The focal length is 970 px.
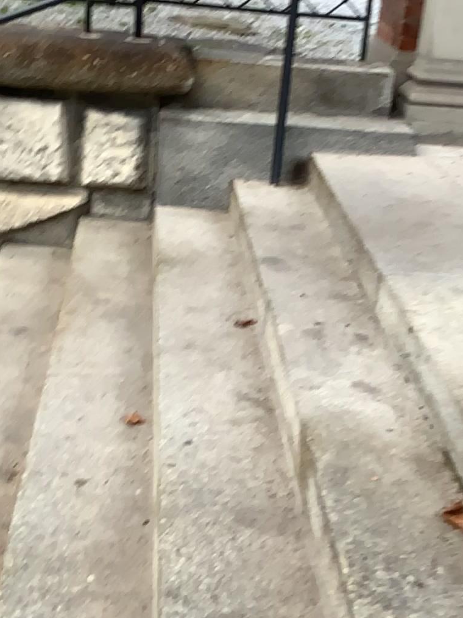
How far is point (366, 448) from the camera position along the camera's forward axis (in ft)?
7.12

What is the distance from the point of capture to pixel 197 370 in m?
2.75

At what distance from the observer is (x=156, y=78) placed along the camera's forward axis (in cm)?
401

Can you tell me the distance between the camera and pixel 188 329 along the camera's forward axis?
3.00 m

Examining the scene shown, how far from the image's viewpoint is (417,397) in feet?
7.90

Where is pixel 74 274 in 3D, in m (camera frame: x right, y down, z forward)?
(-0.61, -0.13, 3.78)

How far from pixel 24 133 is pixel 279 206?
1244mm

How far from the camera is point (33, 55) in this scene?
4.03 m

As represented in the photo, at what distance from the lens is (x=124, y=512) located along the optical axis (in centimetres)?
234

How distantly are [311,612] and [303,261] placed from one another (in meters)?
1.53

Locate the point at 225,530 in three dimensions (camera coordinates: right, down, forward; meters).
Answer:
(-0.01, 0.47, 2.08)

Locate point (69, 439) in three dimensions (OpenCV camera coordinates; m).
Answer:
(-0.43, 0.35, 2.62)

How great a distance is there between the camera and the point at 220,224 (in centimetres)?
391

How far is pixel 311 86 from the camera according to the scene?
4.28 meters
